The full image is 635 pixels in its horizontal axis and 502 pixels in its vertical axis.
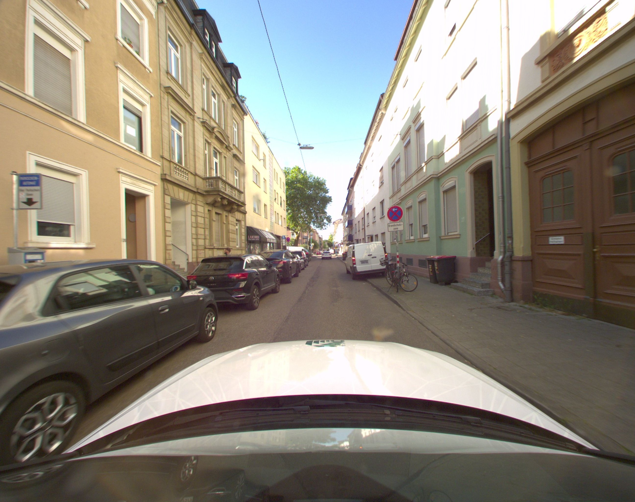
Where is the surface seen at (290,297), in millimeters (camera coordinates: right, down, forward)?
(-1047, 1559, 7867)

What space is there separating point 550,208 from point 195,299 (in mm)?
8071

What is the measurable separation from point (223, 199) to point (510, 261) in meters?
13.4

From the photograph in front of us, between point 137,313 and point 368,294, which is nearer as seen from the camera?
point 137,313

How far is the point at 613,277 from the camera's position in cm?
411

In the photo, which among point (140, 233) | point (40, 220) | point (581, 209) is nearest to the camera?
point (581, 209)

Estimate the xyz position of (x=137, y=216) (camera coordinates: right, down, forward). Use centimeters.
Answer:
(-718, -126, 925)

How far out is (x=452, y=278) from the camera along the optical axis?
854 centimetres

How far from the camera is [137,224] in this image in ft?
30.4

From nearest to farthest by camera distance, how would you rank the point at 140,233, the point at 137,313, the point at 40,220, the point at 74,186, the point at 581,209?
the point at 137,313 → the point at 581,209 → the point at 40,220 → the point at 74,186 → the point at 140,233

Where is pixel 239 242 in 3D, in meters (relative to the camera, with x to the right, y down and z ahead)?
(-6.47, -0.56, 18.66)

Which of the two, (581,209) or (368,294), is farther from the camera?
(368,294)

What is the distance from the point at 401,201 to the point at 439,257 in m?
6.89

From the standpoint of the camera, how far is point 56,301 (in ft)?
6.71

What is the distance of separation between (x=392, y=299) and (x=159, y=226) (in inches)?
369

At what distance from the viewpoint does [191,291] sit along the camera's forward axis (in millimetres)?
3815

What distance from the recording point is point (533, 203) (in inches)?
222

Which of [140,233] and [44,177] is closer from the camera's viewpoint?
[44,177]

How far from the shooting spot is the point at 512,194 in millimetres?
5975

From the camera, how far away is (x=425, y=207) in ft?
37.2

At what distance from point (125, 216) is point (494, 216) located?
1162 cm

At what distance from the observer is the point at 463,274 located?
829cm

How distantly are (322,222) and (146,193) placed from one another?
5455 cm
